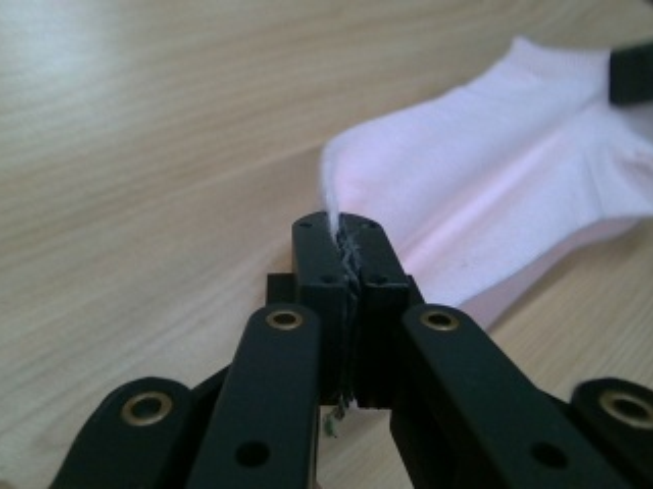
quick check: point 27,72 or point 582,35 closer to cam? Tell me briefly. In the comparison between point 27,72 and point 582,35, the closer to the camera is point 27,72.
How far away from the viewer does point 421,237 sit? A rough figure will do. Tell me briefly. From where the picture was taken, point 421,237 is about 137 mm away.
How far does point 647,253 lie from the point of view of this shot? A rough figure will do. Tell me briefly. The range from the camera to point 647,253 is 215 mm.
